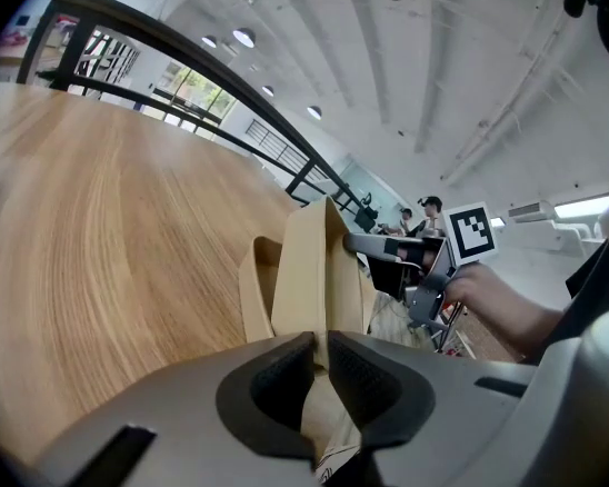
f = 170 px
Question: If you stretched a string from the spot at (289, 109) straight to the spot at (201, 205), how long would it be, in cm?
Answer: 745.6 cm

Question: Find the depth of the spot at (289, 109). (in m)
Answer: 5.600 m

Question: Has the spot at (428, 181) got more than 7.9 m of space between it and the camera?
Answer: no

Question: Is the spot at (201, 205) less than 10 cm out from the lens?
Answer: no

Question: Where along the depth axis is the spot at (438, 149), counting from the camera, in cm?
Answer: 329.6 cm

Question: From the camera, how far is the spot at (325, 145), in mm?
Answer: 5529 mm

